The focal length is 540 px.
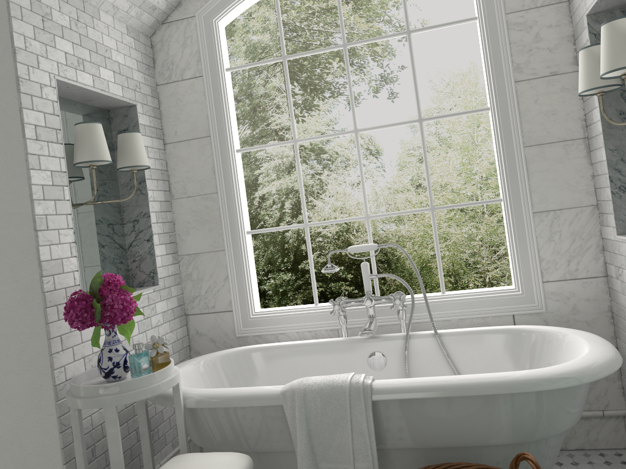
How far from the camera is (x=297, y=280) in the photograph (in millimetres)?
8607

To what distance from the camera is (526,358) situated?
2.66m

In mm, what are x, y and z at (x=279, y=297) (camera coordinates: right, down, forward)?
(-534, 1368, 8674)

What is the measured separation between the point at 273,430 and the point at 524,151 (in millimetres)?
1959

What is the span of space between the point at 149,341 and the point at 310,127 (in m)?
5.91

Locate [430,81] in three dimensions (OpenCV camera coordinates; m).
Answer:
(1.74, -1.94, 8.07)

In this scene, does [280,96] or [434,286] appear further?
[280,96]

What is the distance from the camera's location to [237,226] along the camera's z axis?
3392mm

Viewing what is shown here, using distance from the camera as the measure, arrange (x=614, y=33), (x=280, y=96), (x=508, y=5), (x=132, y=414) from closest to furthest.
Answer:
(x=614, y=33) → (x=132, y=414) → (x=508, y=5) → (x=280, y=96)

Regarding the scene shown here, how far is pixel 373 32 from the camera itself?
27.1 ft

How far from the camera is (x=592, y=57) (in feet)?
8.01

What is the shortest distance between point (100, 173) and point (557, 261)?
2613 millimetres

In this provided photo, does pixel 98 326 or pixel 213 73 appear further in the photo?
pixel 213 73

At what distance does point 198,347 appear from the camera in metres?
3.47

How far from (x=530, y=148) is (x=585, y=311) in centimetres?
94

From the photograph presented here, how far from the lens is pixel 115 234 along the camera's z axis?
10.4 feet

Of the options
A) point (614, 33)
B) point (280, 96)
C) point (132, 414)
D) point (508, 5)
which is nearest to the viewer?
point (614, 33)

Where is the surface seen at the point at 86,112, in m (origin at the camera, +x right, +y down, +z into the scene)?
(-1.28, -0.57, 3.07)

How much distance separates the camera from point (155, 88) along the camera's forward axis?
3.50 metres

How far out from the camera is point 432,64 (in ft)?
26.5

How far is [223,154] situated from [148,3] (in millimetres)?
1002

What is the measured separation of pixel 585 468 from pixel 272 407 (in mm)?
1704

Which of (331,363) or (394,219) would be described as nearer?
(331,363)
